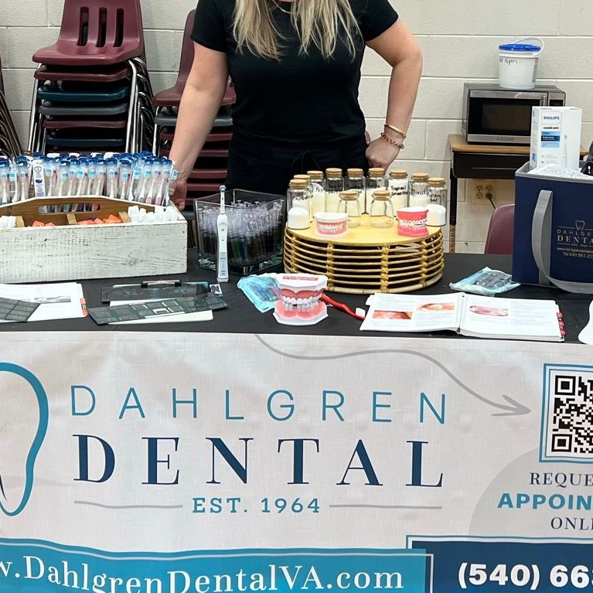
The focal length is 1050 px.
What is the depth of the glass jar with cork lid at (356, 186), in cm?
247.7
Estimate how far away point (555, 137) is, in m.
2.402
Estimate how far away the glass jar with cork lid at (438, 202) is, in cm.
234.6
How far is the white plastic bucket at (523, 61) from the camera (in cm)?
465.6
